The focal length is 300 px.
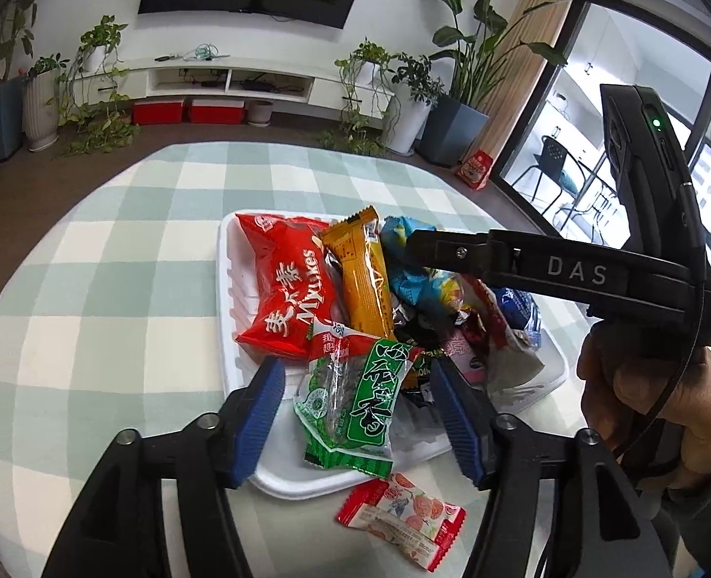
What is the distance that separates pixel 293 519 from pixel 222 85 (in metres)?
1.987

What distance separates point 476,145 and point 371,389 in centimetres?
246.7

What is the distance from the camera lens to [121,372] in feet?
0.439

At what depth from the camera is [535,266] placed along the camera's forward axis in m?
0.091

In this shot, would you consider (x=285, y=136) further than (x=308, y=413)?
Yes

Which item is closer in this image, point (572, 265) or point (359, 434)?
point (572, 265)

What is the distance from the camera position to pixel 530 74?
1.630 metres

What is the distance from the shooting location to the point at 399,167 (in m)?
0.436

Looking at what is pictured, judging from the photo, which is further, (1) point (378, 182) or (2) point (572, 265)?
(1) point (378, 182)

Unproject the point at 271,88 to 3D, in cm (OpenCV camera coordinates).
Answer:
(-52.2, -124.4, 151.0)

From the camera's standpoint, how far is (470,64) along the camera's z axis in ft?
5.135

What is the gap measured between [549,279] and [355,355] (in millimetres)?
100

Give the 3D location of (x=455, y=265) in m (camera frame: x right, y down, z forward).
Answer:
(0.048, -0.011, 0.138)

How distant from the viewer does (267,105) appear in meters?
1.553

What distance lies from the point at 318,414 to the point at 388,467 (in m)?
0.042

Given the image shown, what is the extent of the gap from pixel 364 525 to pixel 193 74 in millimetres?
2134

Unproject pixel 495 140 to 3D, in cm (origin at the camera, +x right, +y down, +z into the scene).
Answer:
(113.6, -119.8, 202.6)

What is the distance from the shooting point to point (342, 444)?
5.09 inches

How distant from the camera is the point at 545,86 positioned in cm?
173.1

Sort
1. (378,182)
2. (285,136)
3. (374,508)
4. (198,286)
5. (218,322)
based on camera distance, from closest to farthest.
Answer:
(374,508)
(218,322)
(198,286)
(378,182)
(285,136)

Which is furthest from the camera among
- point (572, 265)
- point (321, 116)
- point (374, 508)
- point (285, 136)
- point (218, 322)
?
point (321, 116)

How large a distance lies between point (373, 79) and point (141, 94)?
4.634 ft

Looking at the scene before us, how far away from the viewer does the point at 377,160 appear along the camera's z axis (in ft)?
1.384
